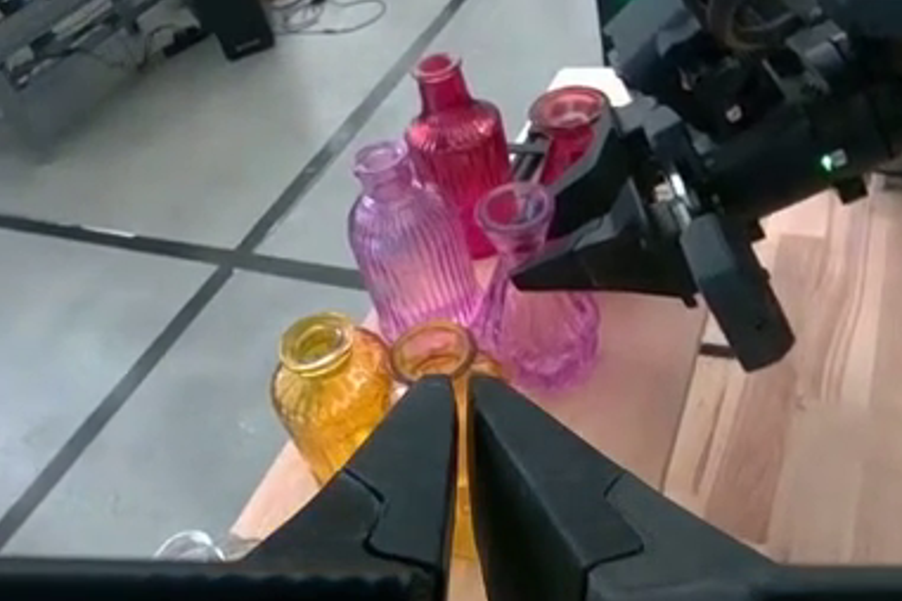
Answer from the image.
How far should you strafe to line up with the ribbed pink vase at x=406, y=230?
left 7 mm
From fingertips to the red vase at x=458, y=140, what's the distance?
358 mm
Along the approach axis only, how far from the fingertips to the ribbed pink vase at x=406, y=230?
278 mm
